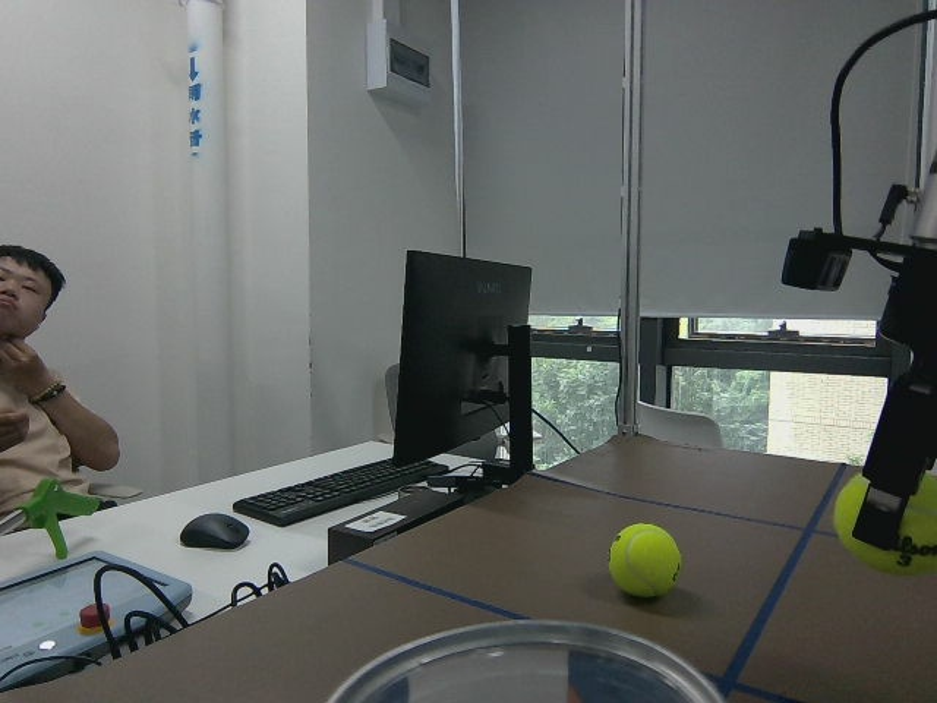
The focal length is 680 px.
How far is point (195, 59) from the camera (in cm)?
233.4
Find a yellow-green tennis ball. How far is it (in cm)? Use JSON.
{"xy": [641, 555], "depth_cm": 63.0}
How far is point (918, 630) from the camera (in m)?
0.587
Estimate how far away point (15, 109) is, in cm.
216.9
